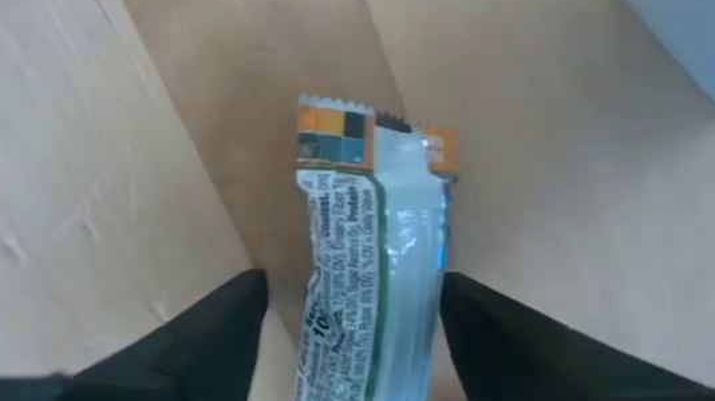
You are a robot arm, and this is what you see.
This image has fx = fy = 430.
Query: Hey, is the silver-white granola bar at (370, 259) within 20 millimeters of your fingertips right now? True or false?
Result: False.
